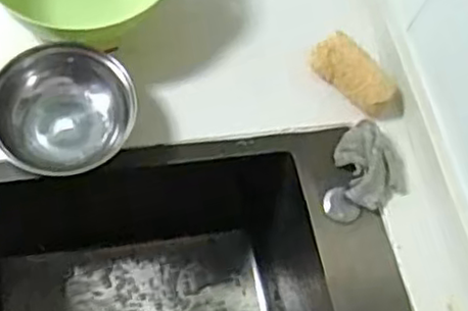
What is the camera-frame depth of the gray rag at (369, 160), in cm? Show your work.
Edge pixels: (369, 120), (369, 212)
Real size parallel to the image plane ≈ 9.4 cm
Apparent size = 212 - 120 = 92 px
Focal length ≈ 690 px
Distance = focal length * real size / apparent size = 690 * 9.4 / 92 = 70.5 cm
